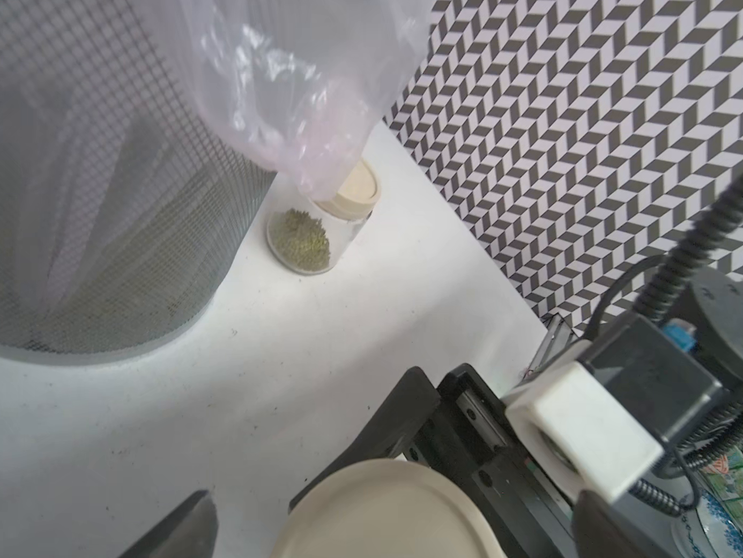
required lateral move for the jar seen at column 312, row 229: left
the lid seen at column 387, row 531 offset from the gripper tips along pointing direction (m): 0.015
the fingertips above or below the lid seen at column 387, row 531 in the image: above
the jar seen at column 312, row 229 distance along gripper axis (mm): 267
